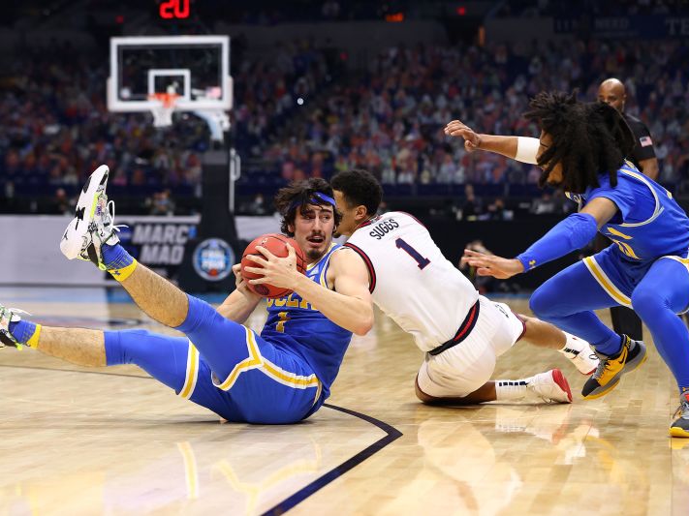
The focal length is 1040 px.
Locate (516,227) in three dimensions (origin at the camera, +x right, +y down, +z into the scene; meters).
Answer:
(2.66, -0.46, 15.99)

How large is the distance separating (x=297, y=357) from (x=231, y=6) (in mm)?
21581

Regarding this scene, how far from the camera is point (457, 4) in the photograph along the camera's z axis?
24.0 m

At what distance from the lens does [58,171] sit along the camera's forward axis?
21.2 meters

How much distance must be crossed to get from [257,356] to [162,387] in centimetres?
198

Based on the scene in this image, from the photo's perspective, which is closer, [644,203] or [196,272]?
[644,203]

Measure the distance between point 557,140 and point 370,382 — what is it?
2.37 metres

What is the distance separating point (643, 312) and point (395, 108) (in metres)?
17.3

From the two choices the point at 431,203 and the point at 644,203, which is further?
the point at 431,203

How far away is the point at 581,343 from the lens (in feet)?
19.4

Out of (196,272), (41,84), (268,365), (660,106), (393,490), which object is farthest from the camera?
(41,84)

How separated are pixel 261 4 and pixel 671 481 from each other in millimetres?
22992

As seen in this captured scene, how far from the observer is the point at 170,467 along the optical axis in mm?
3937

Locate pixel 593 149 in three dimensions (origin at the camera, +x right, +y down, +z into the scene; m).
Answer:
(1.17, -0.51, 4.88)

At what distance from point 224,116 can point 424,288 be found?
11.1 metres

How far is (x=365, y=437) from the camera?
4.63 meters

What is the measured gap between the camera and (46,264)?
56.6 ft

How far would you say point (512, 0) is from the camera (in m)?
23.5

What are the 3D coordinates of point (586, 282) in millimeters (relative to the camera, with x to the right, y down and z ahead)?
(1250, 125, 5353)

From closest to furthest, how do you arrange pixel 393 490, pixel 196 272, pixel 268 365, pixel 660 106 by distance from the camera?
pixel 393 490, pixel 268 365, pixel 196 272, pixel 660 106

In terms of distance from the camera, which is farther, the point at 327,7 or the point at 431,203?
the point at 327,7

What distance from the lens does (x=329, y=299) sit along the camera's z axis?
4.32 metres

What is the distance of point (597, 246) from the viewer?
26.5 ft
